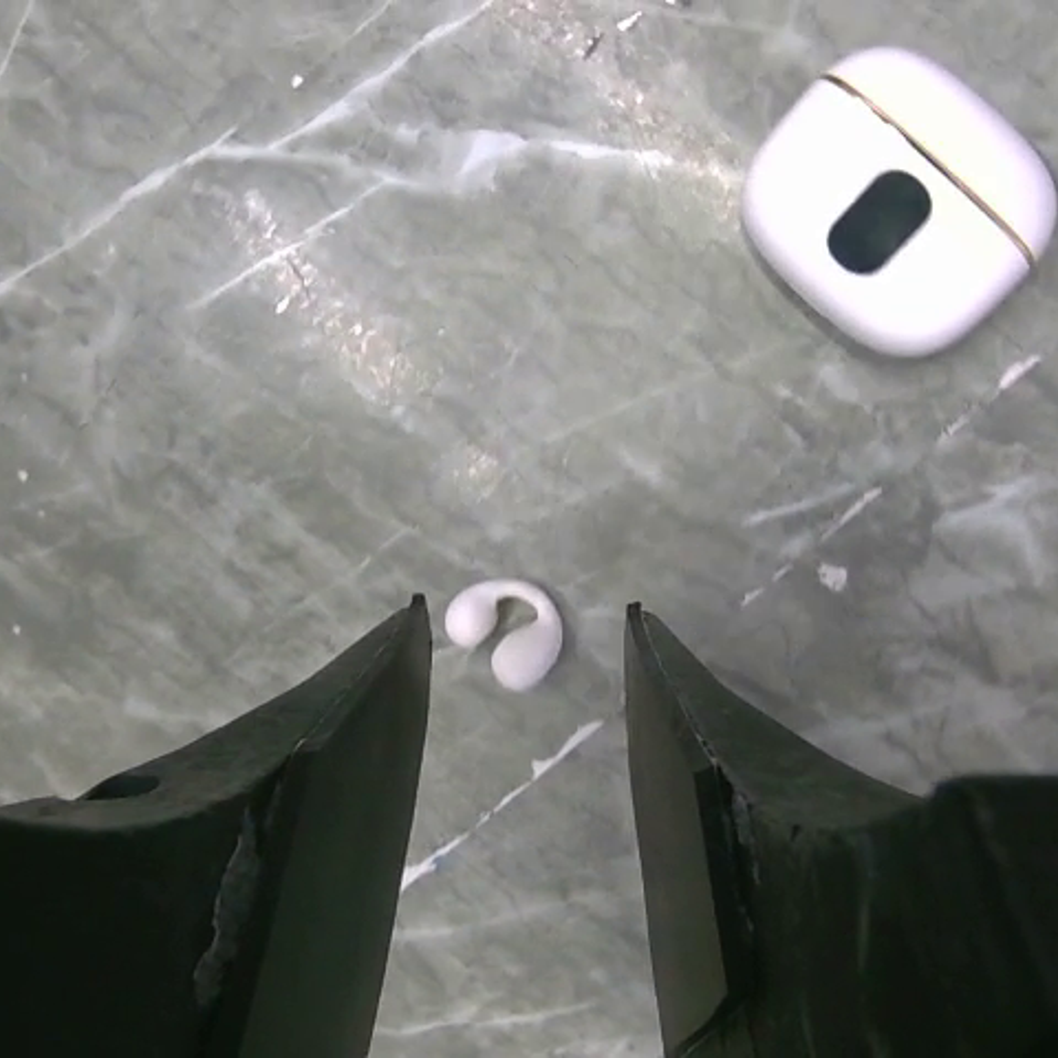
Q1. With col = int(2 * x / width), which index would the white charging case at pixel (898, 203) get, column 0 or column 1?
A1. column 1

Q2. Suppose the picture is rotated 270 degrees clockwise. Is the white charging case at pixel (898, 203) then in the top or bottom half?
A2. top

